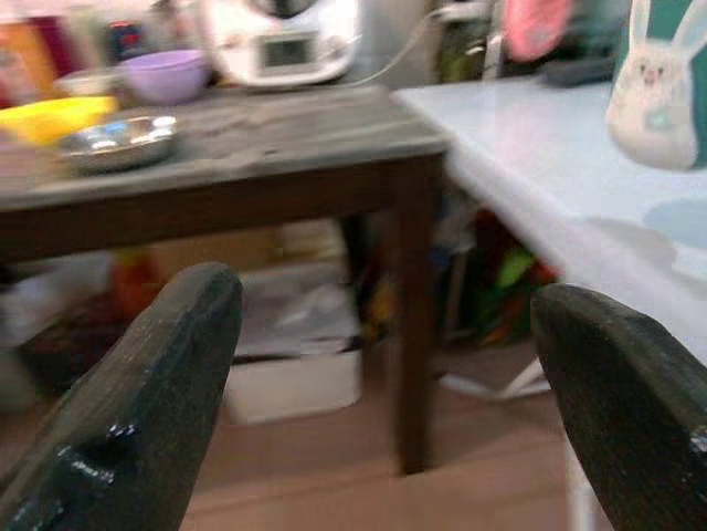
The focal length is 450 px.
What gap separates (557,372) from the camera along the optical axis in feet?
0.301

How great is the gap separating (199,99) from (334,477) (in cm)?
81.6

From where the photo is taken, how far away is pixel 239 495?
3.005 ft

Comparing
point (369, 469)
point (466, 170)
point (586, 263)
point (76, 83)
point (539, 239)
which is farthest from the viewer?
point (369, 469)

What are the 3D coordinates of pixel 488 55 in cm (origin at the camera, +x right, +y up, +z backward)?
(24.7, 39.0, -84.0)

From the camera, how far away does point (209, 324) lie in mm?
79

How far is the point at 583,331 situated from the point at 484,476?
0.963m

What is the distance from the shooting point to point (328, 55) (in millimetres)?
854

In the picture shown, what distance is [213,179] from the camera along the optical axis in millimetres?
529

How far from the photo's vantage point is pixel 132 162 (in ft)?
1.734

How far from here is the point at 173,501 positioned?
69mm

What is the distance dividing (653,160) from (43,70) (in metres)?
0.980

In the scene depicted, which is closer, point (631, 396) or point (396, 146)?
point (631, 396)

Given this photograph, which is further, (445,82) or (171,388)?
(445,82)

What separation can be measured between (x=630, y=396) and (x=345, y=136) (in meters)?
0.556

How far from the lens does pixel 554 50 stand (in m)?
0.842

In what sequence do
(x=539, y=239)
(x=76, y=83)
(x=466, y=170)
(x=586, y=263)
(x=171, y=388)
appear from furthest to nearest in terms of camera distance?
(x=76, y=83)
(x=466, y=170)
(x=539, y=239)
(x=586, y=263)
(x=171, y=388)

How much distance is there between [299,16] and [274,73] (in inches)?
5.16

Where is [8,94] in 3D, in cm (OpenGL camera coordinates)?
(-67.3, 32.5, -86.0)

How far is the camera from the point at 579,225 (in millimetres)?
327

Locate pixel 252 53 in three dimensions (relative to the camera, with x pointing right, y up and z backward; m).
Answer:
(-0.202, 0.402, -0.857)

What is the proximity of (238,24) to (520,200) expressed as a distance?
28.83 inches
